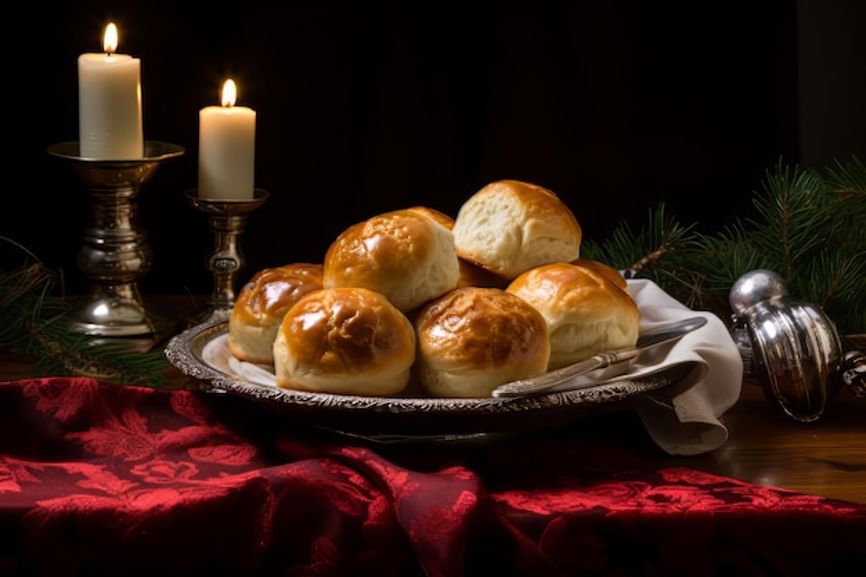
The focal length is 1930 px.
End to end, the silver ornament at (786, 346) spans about 0.11 meters.
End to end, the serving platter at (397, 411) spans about 0.31 meters.
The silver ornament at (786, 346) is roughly 0.07 meters across.
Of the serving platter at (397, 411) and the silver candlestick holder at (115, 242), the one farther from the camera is the silver candlestick holder.
